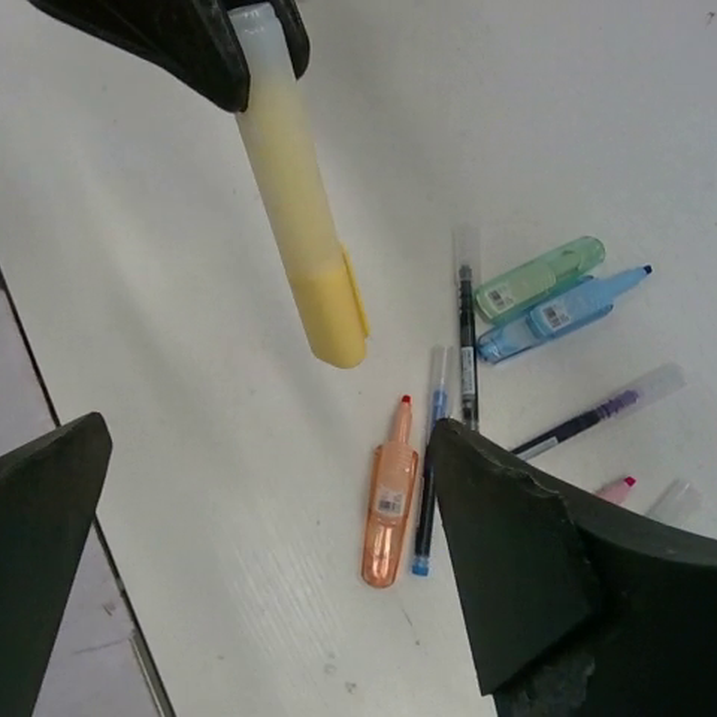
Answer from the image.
Query: Please, the length of the blue pen at (586,302)?
Result: Approximately 11.7 cm.
Query: Ignore everything else; how wide is the glossy translucent orange plastic marker?
Result: I'd say 2.5 cm.
Query: If you measured the glossy translucent orange plastic marker with a tape, what would you get along its longest side?
Result: It's about 11.6 cm long.
Query: Find the distance between the blue pen at (586,302) and the camera.
Result: About 35.5 cm.
Query: What would you say the width of the blue pen at (586,302) is?
Result: 2.3 cm, roughly.
